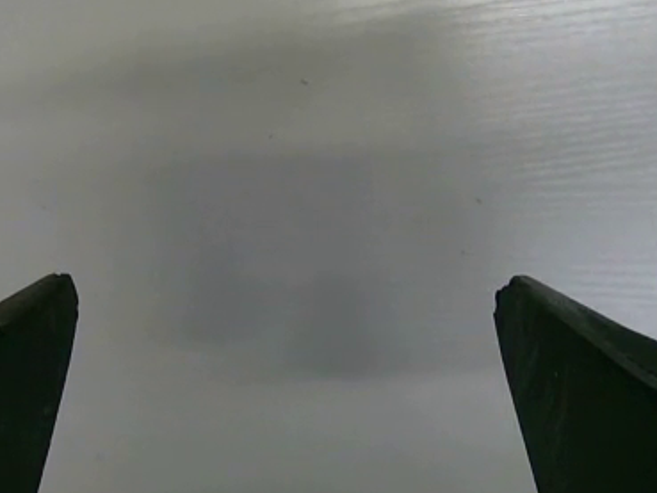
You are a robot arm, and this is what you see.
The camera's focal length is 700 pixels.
How far does the surface at (68, 283) lie from the point of view of this shot?
approx. 0.143m
The surface at (210, 150) vs the surface at (640, 417): is the first one farther from the camera? Write 1 for yes and 0 for no.
1
Please report the distance between the lens and the surface at (323, 296).
approx. 0.271m
What is the true 3D distance from the surface at (648, 198) to the surface at (210, 150)?
approx. 0.156m
Distance, the surface at (353, 84) to the surface at (323, 296)?
approx. 0.081m
Find the depth of the surface at (648, 198).
approx. 0.246m
depth of the surface at (353, 84)
approx. 0.245m
Find the distance between the surface at (494, 390) and the camera.
approx. 0.275m
